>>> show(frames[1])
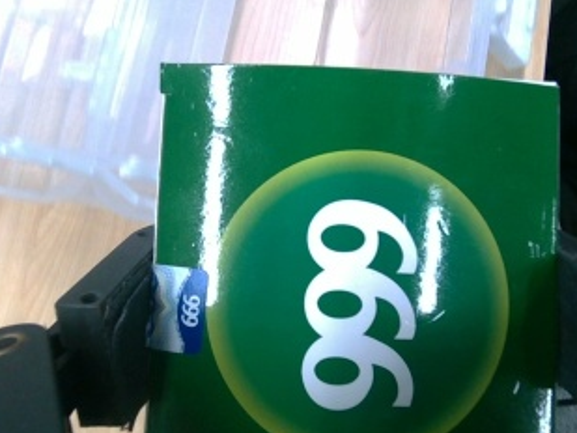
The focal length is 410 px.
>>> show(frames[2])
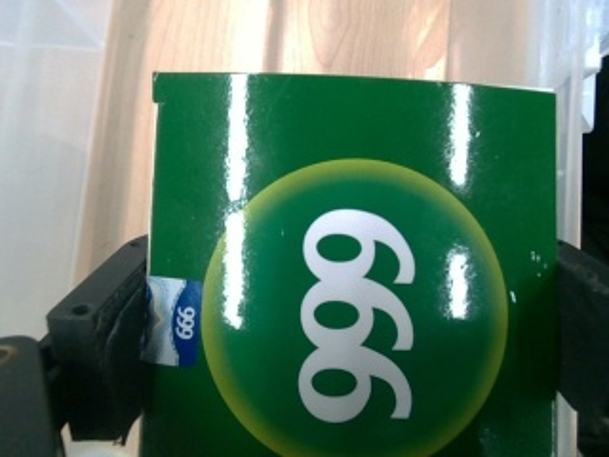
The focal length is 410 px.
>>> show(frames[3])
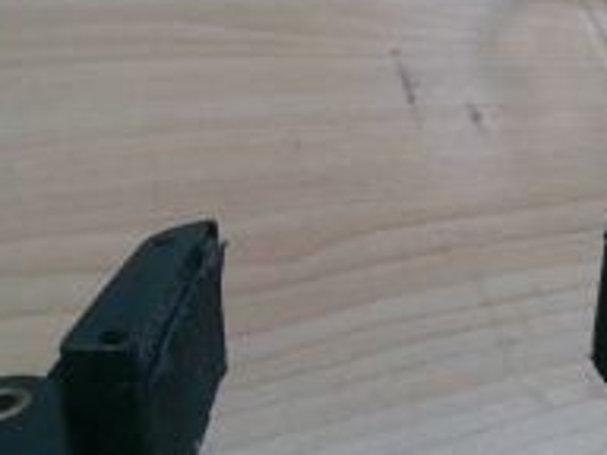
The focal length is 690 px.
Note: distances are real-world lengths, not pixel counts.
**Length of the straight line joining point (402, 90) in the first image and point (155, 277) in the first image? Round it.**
2 inches

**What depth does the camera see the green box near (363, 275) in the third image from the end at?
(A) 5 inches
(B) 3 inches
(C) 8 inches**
(B) 3 inches

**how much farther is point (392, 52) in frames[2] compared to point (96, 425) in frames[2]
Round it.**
6 inches

